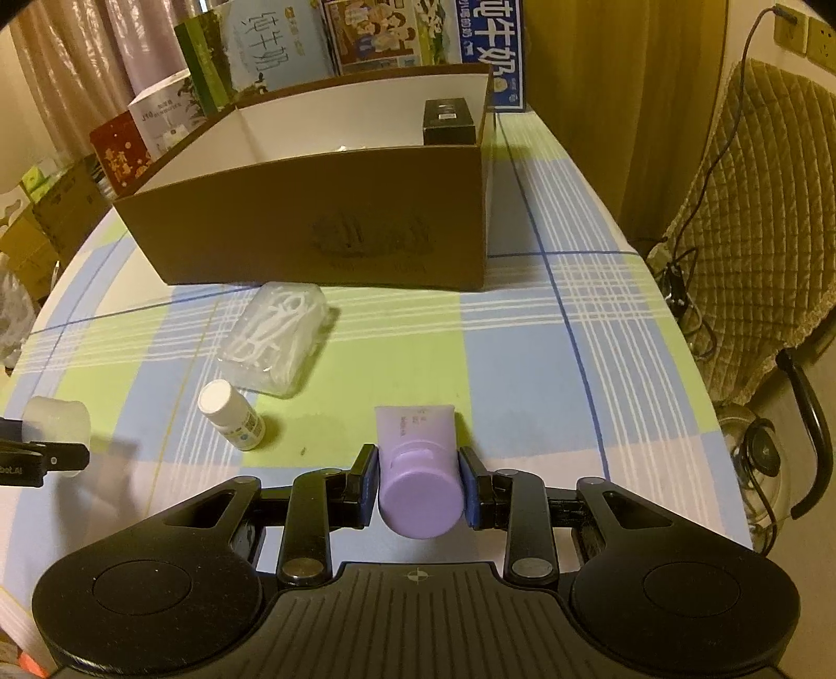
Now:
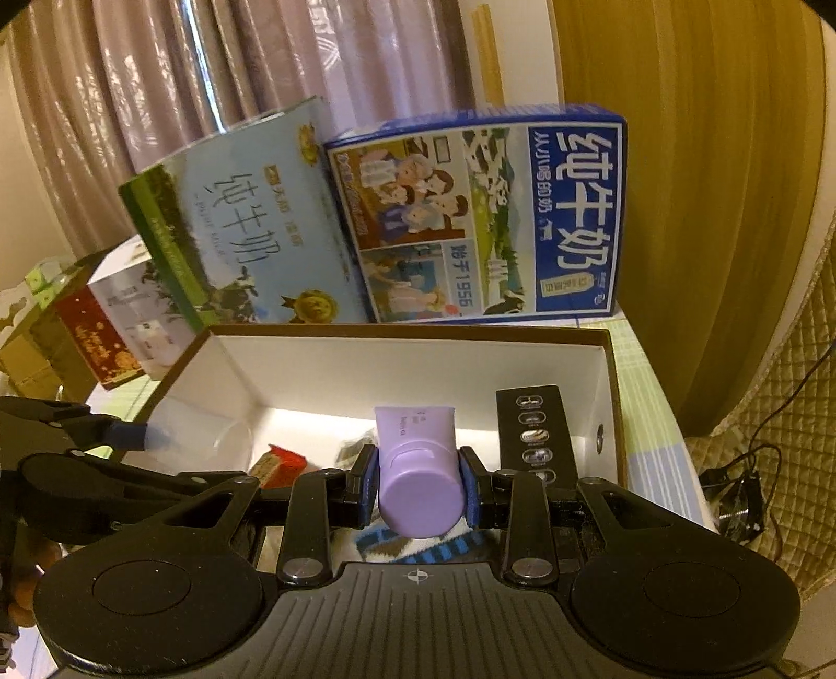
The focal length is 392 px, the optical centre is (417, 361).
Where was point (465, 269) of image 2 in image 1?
hidden
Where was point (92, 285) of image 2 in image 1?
[131, 106]
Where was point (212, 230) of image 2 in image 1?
[242, 49]
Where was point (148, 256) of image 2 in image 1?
[187, 74]
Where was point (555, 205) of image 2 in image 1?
[474, 32]
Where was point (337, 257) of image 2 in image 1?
[326, 64]
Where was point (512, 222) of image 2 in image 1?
[445, 43]
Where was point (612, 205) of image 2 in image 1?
[514, 32]
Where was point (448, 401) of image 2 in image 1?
[397, 125]
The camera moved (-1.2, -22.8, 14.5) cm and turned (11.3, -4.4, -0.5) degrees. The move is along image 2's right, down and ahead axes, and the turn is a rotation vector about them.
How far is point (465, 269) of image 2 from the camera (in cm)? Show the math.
In image 1: hidden, so can't triangulate
Depth ≈ 39.1 cm
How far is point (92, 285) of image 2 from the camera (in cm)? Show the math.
In image 1: (131, 106)
Lens distortion: too large to triangulate
Depth ≈ 35.5 cm
